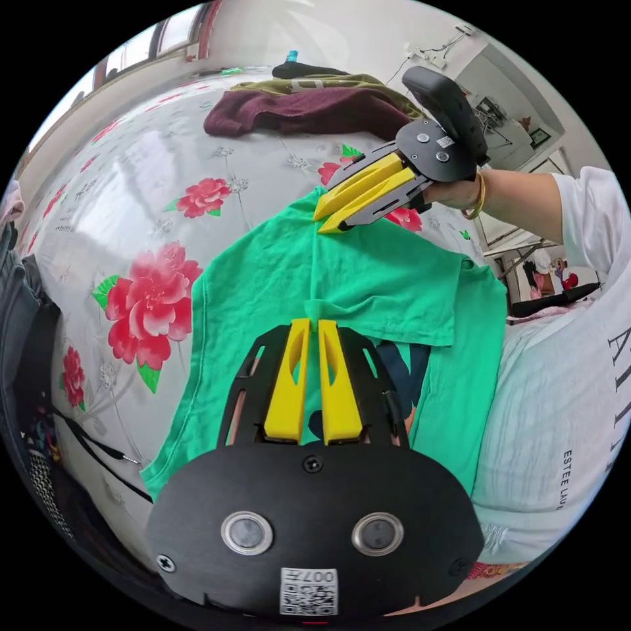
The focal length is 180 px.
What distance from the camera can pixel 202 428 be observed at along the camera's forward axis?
0.416ft

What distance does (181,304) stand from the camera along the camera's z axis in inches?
6.06

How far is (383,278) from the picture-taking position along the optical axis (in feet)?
0.609

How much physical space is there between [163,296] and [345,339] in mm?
182

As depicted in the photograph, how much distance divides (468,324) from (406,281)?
140 millimetres

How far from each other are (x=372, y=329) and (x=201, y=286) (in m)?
0.167

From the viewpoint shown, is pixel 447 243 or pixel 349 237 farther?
pixel 447 243

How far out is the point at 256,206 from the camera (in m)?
0.198

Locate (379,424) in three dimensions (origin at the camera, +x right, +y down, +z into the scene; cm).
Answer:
(2.5, 4.1, 6.0)

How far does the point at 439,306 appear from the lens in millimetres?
196

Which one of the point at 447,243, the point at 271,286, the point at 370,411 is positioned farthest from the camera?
the point at 447,243

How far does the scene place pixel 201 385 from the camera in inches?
5.37

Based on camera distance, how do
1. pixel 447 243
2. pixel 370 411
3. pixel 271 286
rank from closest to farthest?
pixel 370 411, pixel 271 286, pixel 447 243

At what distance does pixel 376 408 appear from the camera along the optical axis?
67 mm

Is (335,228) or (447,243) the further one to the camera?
(447,243)

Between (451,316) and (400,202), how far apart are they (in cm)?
15.4

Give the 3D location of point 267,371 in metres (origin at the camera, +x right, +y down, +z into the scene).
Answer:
(-0.022, 0.026, 0.082)

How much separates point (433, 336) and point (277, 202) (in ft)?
0.817

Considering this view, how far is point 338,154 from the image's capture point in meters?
0.261

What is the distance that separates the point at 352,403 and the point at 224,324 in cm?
12.9

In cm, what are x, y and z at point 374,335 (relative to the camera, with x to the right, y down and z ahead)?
(5.8, 2.0, 17.6)

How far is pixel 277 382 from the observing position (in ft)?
0.255

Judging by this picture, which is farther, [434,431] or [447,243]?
[447,243]
